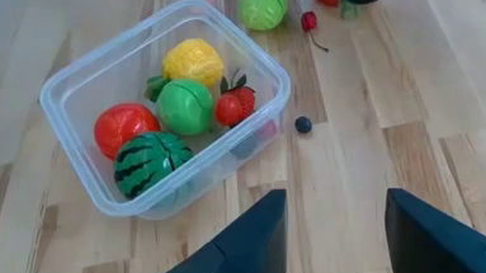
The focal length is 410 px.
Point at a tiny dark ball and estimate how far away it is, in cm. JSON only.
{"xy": [303, 122], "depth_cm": 38.2}
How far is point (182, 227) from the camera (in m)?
0.346
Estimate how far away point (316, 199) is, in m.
0.345
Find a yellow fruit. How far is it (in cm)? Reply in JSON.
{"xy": [194, 62], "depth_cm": 39.1}
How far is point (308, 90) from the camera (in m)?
0.409
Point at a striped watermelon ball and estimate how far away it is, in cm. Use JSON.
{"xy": [155, 153], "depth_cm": 32.1}
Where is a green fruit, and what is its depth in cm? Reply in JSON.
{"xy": [264, 1], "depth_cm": 44.9}
